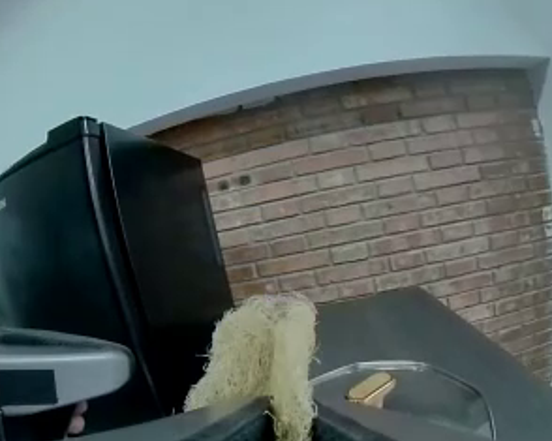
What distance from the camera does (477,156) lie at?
31.97 inches

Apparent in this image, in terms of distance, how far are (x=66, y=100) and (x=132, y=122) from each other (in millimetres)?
302

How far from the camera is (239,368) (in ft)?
0.364

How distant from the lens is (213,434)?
0.223 feet

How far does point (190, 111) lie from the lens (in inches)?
31.98

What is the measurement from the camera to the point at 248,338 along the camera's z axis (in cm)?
11.7

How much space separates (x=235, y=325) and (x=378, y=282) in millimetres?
829

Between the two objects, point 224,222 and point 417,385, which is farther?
point 224,222

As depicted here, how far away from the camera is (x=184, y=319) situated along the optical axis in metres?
0.463

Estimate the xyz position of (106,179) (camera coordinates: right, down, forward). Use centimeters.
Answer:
(-23.1, -6.0, 35.8)

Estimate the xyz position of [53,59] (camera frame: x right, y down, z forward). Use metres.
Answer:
(-0.798, -0.600, 0.821)

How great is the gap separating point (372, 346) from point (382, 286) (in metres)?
0.359

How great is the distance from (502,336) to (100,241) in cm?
121.0

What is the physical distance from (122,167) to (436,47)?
2.813 feet

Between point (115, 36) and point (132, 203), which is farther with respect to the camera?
point (115, 36)

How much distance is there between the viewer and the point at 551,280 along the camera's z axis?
2.535 ft

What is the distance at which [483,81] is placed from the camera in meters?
0.801

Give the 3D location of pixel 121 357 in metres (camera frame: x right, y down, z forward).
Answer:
(-0.092, 0.078, 0.144)

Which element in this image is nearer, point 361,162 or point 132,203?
point 132,203

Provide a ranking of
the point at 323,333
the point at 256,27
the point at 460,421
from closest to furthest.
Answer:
the point at 460,421
the point at 323,333
the point at 256,27

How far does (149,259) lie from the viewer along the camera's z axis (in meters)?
0.410

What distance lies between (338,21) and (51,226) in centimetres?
84.1

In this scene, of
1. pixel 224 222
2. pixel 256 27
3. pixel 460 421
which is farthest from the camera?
pixel 224 222
